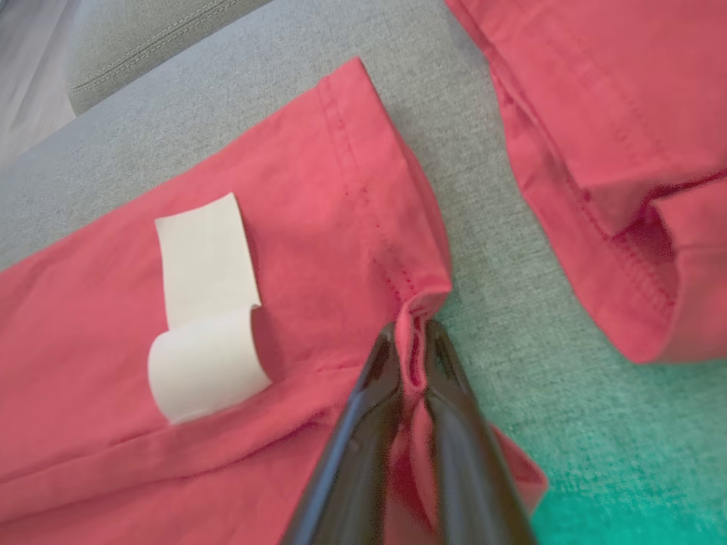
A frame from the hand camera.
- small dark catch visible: N.
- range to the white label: 11 centimeters.
